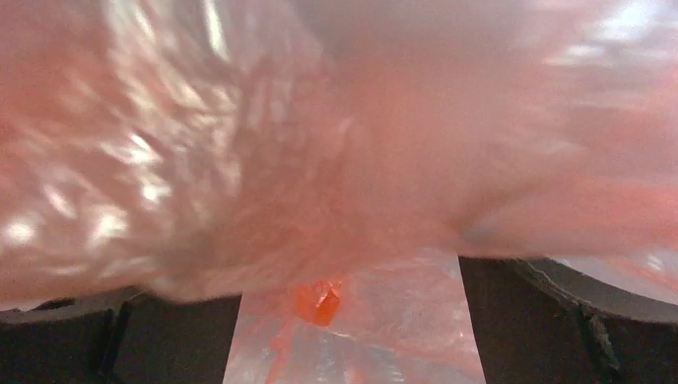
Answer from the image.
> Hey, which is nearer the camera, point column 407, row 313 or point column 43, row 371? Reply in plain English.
Point column 43, row 371 is closer to the camera.
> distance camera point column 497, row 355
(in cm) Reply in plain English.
10.8cm, roughly.
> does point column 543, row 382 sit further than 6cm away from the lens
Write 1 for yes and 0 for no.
1
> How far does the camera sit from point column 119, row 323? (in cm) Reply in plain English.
It's roughly 7.1cm from the lens.
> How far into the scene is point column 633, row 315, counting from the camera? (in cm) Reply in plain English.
About 6.2cm.
